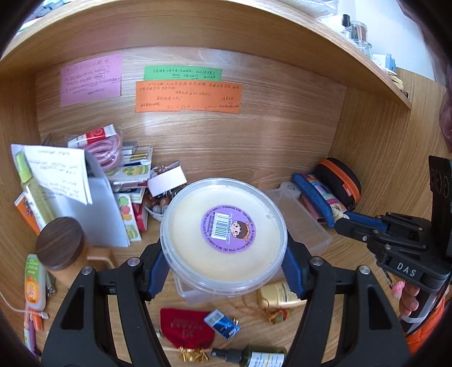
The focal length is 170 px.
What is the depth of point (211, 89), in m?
0.296
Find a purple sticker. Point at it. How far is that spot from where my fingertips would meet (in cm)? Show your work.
Where the fingertips would meet: pixel (225, 228), depth ~ 13.1 cm
Purple sticker: pixel (228, 228), depth ~ 8.6 cm
Forward = object depth - fingertip depth = 8.6 - 13.1 = -4.5 cm
Right of the fingertips ~ 0.1 cm
Down from the fingertips ~ -1.1 cm
Distance = sqrt(forward**2 + right**2 + down**2) = sqrt((-4.5)**2 + 0.1**2 + (-1.1)**2) = 4.6 cm
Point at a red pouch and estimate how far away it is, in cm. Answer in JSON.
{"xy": [184, 328], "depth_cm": 16.2}
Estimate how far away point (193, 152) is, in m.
0.361
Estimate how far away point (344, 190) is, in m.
0.356
